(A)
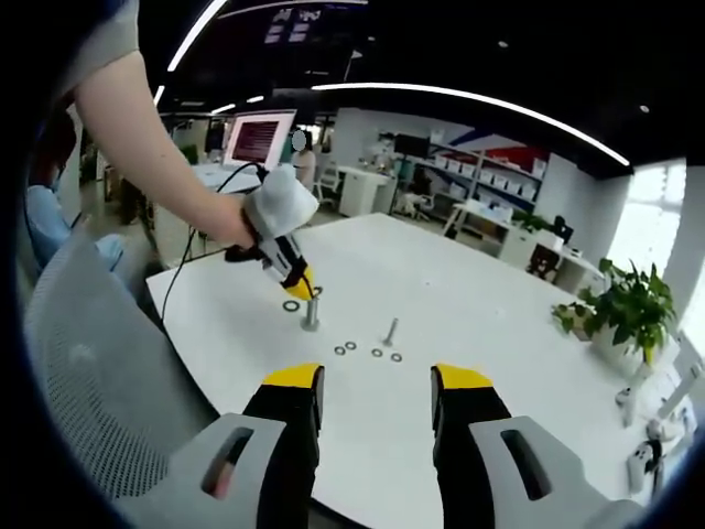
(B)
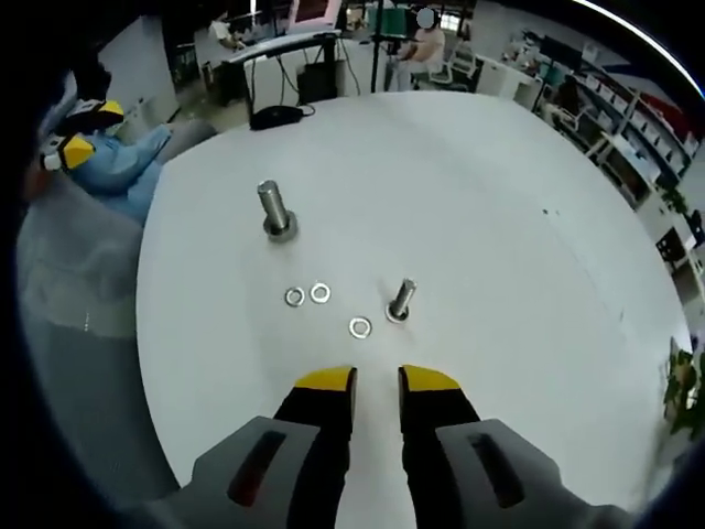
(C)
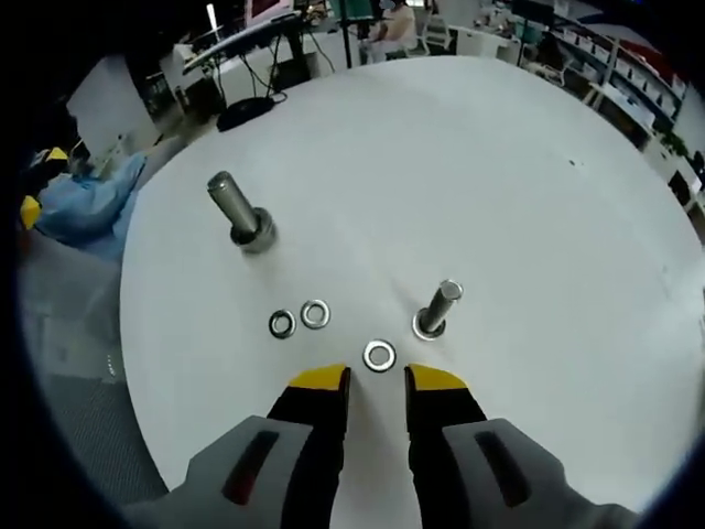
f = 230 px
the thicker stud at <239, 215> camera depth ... 0.14 meters
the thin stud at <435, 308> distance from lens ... 0.09 meters
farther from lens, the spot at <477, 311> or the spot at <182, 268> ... the spot at <182, 268>
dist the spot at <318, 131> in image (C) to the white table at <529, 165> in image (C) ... 0.25 meters
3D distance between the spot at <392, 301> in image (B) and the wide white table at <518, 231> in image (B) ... 0.20 meters
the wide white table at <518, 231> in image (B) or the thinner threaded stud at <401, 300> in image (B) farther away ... the wide white table
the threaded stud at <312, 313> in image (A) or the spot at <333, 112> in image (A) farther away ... the spot at <333, 112> in image (A)
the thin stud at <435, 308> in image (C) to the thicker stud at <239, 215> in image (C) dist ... 0.14 meters
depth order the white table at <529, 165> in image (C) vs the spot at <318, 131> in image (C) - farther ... the spot at <318, 131> in image (C)
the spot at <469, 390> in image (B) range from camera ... 0.16 meters
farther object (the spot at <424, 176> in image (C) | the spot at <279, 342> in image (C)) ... the spot at <424, 176> in image (C)
